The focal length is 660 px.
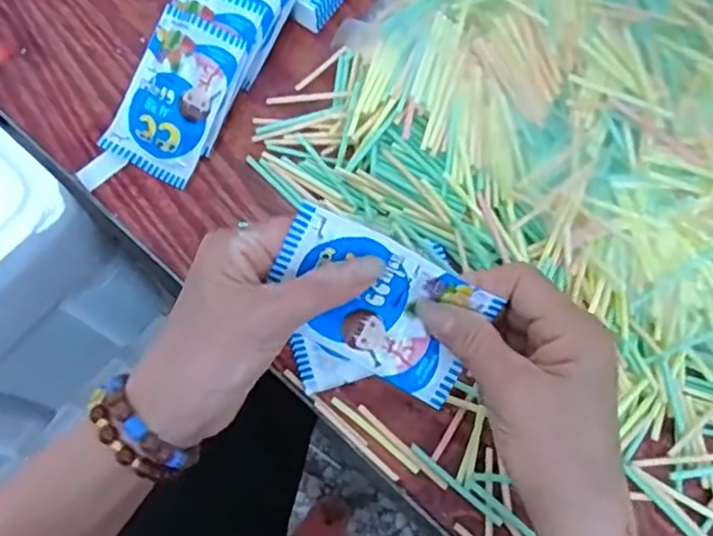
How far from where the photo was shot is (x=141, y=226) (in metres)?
0.43

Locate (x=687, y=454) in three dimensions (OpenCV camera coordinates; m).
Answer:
(0.184, 0.104, 0.368)

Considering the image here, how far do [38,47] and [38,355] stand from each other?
0.22 metres

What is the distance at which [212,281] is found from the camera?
297 millimetres

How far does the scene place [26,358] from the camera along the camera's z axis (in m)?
0.47

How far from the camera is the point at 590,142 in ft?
1.28

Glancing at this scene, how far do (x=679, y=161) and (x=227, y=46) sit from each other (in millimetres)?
282

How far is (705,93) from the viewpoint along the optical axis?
14.61 inches

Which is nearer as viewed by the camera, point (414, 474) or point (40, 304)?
point (414, 474)

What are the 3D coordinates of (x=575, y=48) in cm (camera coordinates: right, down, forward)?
(12.8, -12.8, 38.5)

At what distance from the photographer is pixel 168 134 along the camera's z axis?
431 millimetres

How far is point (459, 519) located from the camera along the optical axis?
0.36 meters

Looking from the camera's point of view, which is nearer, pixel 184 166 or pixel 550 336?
pixel 550 336

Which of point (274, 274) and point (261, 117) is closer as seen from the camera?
point (274, 274)

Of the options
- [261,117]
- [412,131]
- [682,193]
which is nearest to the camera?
[682,193]

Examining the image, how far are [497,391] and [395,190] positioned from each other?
6.68 inches

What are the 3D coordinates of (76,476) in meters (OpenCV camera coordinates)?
(-0.121, 0.090, 0.286)

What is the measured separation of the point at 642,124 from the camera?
15.04 inches

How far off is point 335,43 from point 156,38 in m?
0.12

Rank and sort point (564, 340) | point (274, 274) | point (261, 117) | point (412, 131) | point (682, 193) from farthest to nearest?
point (261, 117)
point (412, 131)
point (682, 193)
point (274, 274)
point (564, 340)

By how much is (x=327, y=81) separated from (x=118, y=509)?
294mm

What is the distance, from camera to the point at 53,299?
1.517 feet

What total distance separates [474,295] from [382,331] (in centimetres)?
4.9
